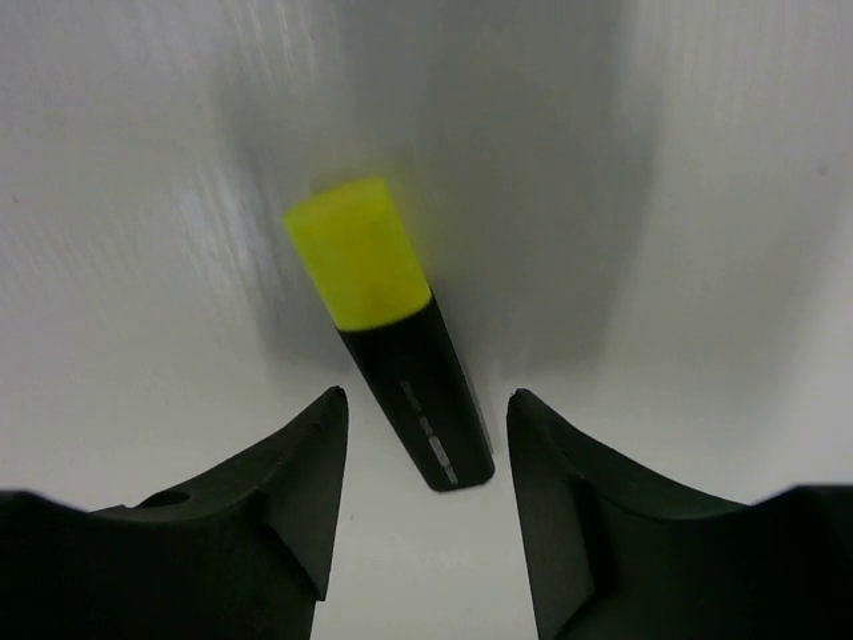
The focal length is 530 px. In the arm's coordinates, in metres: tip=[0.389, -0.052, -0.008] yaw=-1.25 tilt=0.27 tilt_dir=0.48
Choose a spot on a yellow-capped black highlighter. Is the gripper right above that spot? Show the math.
Yellow-capped black highlighter: pixel (387, 334)
Spot straight below the gripper: (426, 402)
Offset right in the image ≈ -0.009 m
Offset up in the image ≈ 0.027 m
Image right, in the arm's axes = (cos(yaw), sin(yaw)) = (cos(-1.25), sin(-1.25)) = (0.315, -0.949)
Image up, in the arm's axes = (-sin(yaw), cos(yaw)) = (0.949, 0.315)
Move = offset right × image right + offset up × image up = -0.009 × (0.315, -0.949) + 0.027 × (0.949, 0.315) = (0.023, 0.017) m
Target = tip + move = (0.389, -0.052) + (0.023, 0.017) = (0.412, -0.035) m
Distance to move = √(0.023² + 0.017²) = 0.029 m
Lined up (within 0.02 m)? 0.029 ≥ 0.02, so no
